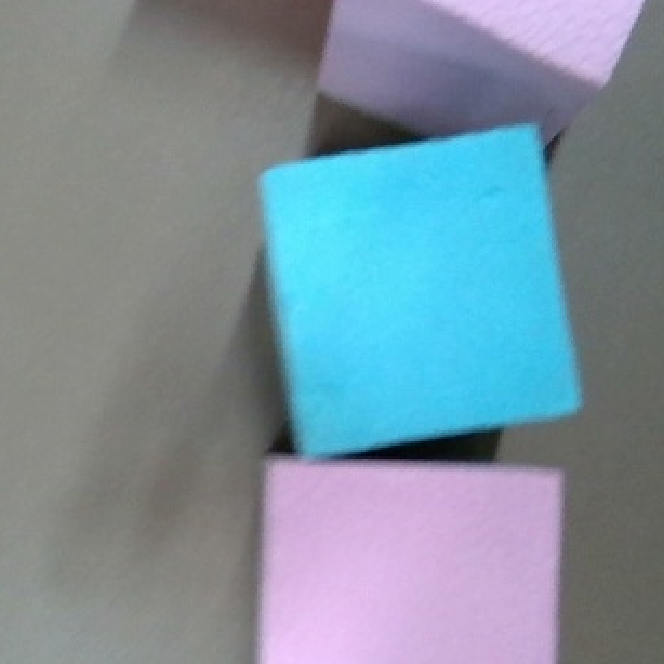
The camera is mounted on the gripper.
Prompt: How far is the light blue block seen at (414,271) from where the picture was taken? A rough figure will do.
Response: 175 millimeters.

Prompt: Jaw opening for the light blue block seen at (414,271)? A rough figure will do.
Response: 60 millimeters.

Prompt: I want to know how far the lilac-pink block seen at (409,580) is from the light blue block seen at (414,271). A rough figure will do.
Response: 64 millimeters.

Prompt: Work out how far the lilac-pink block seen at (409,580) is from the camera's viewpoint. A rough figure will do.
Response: 170 millimeters.

